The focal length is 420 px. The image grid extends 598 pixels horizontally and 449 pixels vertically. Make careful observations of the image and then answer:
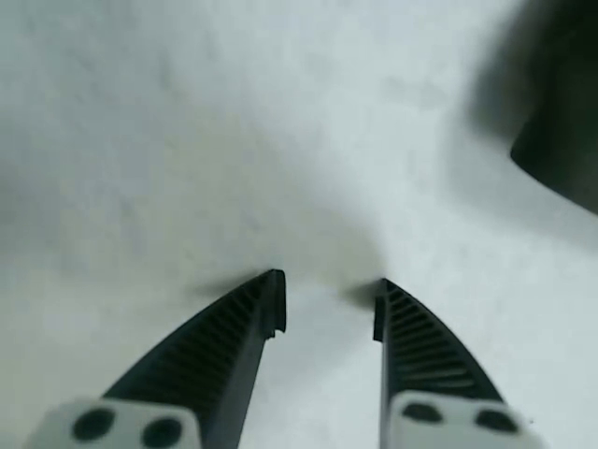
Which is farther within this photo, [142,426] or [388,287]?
[388,287]

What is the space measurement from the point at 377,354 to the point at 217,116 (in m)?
0.090

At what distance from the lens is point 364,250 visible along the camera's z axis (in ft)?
0.410

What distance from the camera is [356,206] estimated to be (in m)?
0.120

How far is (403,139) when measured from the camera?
0.113 metres

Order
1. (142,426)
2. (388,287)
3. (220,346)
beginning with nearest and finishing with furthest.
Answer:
(142,426)
(220,346)
(388,287)

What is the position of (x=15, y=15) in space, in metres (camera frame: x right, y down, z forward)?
(-0.066, -0.048, 0.100)

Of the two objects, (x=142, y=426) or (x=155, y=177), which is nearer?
(x=142, y=426)

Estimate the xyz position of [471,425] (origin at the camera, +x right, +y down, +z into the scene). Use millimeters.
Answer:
(30, 35, 73)

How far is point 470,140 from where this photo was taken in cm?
11.4

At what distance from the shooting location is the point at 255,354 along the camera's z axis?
108mm

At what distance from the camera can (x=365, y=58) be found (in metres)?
0.106

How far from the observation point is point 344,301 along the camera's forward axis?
0.132 meters

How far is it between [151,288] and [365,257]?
0.064 metres

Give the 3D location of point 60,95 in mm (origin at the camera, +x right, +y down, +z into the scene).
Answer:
(-58, -30, 106)

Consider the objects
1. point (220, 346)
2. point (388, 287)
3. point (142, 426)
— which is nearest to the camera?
point (142, 426)

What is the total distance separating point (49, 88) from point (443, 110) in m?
0.100

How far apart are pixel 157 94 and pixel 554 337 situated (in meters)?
0.142

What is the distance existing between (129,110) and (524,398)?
0.156m

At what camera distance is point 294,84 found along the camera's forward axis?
107 millimetres

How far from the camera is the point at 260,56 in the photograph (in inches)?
4.12

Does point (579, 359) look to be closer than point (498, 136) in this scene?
No
